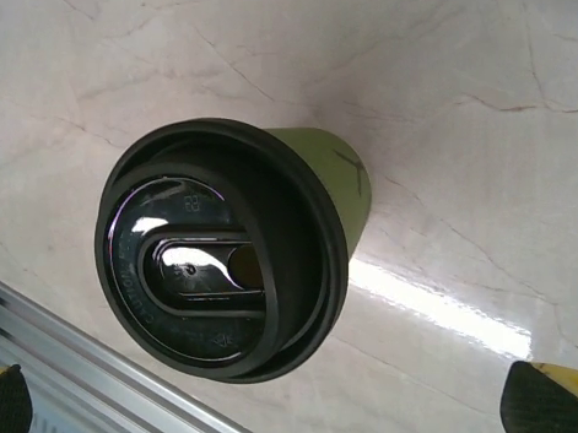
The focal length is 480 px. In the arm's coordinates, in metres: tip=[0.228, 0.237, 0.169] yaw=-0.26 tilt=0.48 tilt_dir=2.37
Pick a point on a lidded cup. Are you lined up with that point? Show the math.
Lidded cup: pixel (226, 250)
Going straight down, the gripper lands at: (336, 293)
Gap right in the picture ≈ -0.030 m
Gap up in the picture ≈ 0.013 m
Picture right, in the arm's axes = (cos(yaw), sin(yaw)) = (cos(-0.26), sin(-0.26)) = (0.966, -0.257)
Picture up, in the arm's axes = (-sin(yaw), cos(yaw)) = (0.257, 0.966)
Move = gap right * picture right + gap up * picture up = -0.030 * (0.966, -0.257) + 0.013 * (0.257, 0.966) = (-0.026, 0.020) m
Goal = tip + move = (0.228, 0.237) + (-0.026, 0.020) = (0.202, 0.257) m
Length of the move = sqrt((-0.026)^2 + 0.020^2) = 0.033 m
Lined up (within 0.02 m)? 0.033 >= 0.02, so no
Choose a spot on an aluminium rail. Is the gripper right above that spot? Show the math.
Aluminium rail: pixel (66, 398)
Going straight down, the gripper lands at: (336, 293)
Gap right in the picture ≈ -0.251 m
Gap up in the picture ≈ -0.178 m
Picture right, in the arm's axes = (cos(yaw), sin(yaw)) = (cos(-0.26), sin(-0.26)) = (0.966, -0.257)
Picture up, in the arm's axes = (-sin(yaw), cos(yaw)) = (0.257, 0.966)
Move = gap right * picture right + gap up * picture up = -0.251 * (0.966, -0.257) + (-0.178) * (0.257, 0.966) = (-0.288, -0.107) m
Goal = tip + move = (0.228, 0.237) + (-0.288, -0.107) = (-0.060, 0.130) m
Length of the move = sqrt((-0.288)^2 + (-0.107)^2) = 0.307 m
Lined up (within 0.02 m)? 0.307 >= 0.02, so no
